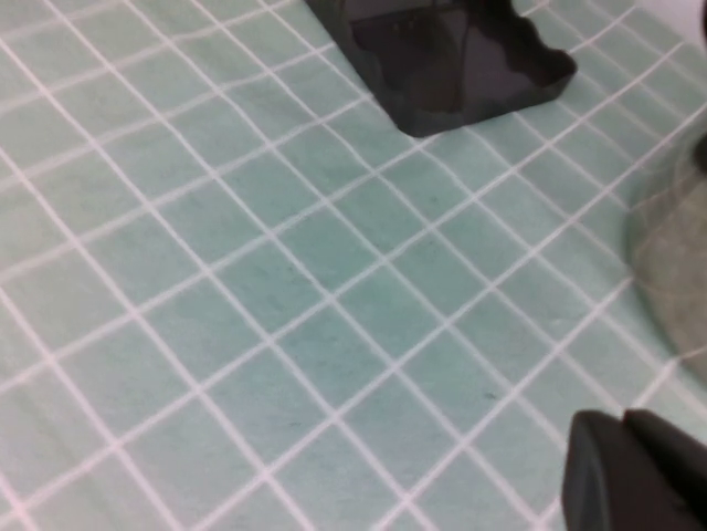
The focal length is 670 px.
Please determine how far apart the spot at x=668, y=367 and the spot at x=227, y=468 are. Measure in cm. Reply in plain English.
The distance is about 23.1 centimeters.
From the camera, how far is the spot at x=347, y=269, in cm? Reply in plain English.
That's 33.5 centimeters.
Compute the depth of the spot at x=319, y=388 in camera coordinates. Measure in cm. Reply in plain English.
I'd estimate 29.8 centimeters.
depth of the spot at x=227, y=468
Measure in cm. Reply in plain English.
27.1 centimeters.
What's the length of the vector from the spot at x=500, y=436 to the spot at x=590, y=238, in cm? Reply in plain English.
Around 14.0 centimeters, point to point.
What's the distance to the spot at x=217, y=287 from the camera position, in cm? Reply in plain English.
It's roughly 31.3 centimeters from the lens.
